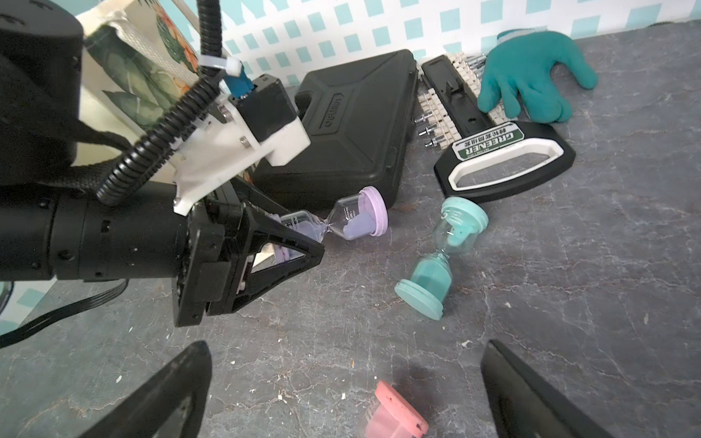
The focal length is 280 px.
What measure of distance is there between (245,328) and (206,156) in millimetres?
223

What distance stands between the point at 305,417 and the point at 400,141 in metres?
0.286

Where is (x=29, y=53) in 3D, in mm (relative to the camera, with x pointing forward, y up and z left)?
(100, 58, 120)

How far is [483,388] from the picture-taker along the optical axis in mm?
219

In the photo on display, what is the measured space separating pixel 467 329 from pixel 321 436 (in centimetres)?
14.9

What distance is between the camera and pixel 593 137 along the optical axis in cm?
29.0

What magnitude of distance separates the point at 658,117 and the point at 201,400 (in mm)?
428

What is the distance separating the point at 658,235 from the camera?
0.227 metres

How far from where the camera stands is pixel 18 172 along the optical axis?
0.119m

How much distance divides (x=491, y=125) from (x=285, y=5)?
1.469ft

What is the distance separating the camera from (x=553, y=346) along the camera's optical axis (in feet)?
0.708

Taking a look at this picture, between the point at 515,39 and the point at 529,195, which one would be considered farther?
the point at 515,39

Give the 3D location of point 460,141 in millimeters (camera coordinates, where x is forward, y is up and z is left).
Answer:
(332, 88, -132)

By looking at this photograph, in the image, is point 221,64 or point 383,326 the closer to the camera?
point 221,64

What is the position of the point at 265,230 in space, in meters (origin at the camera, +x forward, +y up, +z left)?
(0.182, -0.007, 0.056)

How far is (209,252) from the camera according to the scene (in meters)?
0.159

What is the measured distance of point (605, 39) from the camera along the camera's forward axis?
353mm

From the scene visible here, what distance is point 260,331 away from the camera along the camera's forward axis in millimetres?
314

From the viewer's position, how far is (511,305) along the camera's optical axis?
240mm

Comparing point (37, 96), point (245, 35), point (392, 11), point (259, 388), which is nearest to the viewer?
point (37, 96)

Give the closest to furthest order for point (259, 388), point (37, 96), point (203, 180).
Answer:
point (37, 96), point (203, 180), point (259, 388)

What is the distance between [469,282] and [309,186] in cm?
20.0

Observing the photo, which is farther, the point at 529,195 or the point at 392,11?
the point at 392,11
